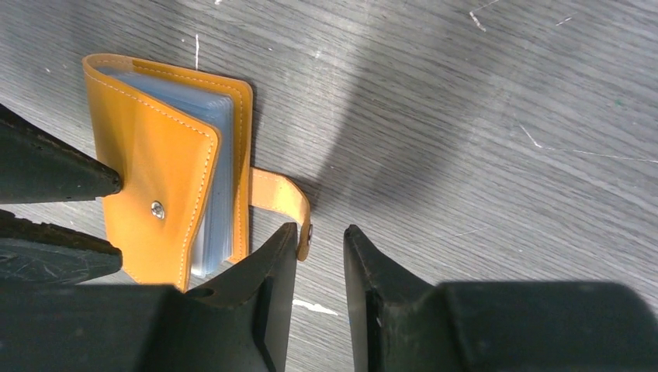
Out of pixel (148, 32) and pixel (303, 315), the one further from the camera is pixel (303, 315).
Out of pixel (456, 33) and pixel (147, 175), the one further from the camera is pixel (147, 175).
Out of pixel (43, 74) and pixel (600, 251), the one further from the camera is pixel (43, 74).
